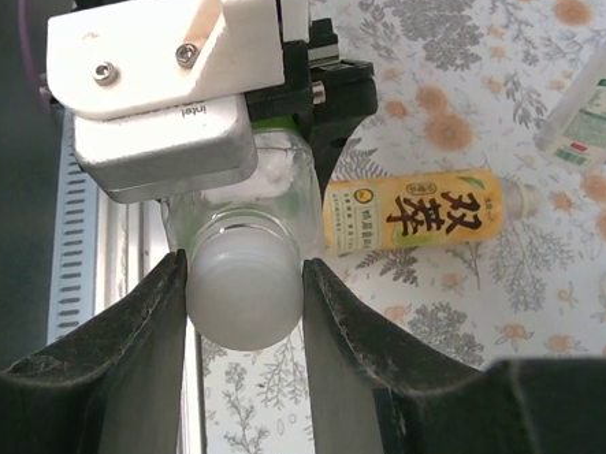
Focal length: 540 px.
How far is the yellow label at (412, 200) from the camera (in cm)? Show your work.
True size ≈ 5.9 cm
Edges: (410, 175), (417, 245)
Size in pixels = √((417 - 410)² + (245 - 175)²) = 70 px
Distance = focal length · true size / size in pixels = 540 · 5.9 / 70 = 45.5 cm
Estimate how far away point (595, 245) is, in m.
0.468
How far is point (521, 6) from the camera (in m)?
0.598
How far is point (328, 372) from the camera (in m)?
0.098
